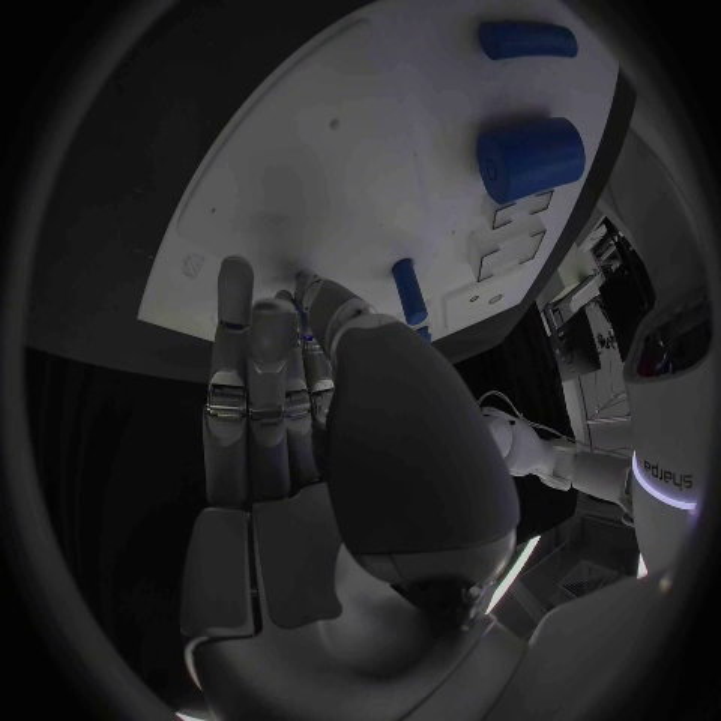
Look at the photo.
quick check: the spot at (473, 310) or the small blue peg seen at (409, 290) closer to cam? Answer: The nearer one is the small blue peg seen at (409, 290).
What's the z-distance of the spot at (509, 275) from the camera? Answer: It's roughly 19.5 centimeters from the lens.
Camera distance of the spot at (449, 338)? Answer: 38.5 centimeters, roughly.
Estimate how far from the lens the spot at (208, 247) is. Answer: Maybe 8.2 centimeters.
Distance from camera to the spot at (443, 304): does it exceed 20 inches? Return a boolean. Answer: False
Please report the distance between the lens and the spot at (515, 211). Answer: Its depth is about 10.5 centimeters.
